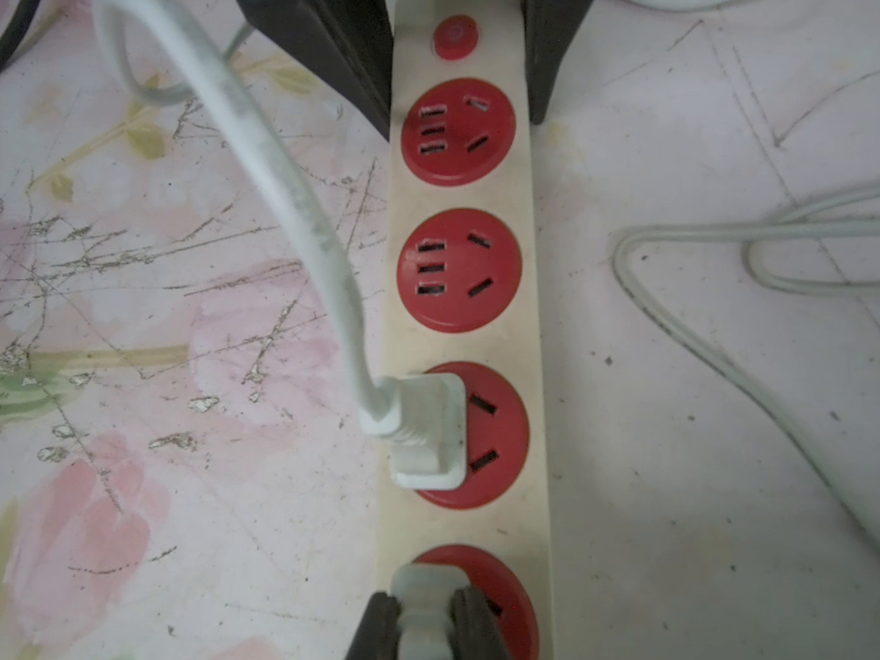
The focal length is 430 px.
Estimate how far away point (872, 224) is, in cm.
13.4
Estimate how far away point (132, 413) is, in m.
0.174
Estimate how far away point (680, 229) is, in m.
0.146
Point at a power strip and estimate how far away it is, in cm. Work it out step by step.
Pixel: (453, 273)
Edge pixels: (385, 350), (540, 346)
Span in pixels = √((540 − 385)² + (350 − 346)²) = 155 px
Actual span ≈ 4.4 cm
Distance = focal length × actual span / span in pixels = 430 × 4.4 / 155 = 12.2 cm
